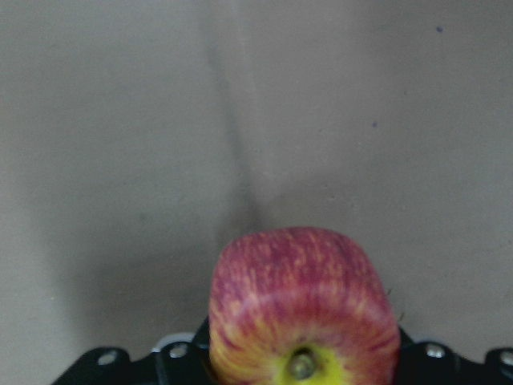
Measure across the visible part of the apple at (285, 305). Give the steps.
True span: about 5.4 cm
Edge pixels: (209, 305), (389, 305)
Apparent span = 389 - 209 = 180 px
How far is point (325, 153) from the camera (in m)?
0.155
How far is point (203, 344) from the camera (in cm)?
11.4
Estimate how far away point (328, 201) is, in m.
0.157
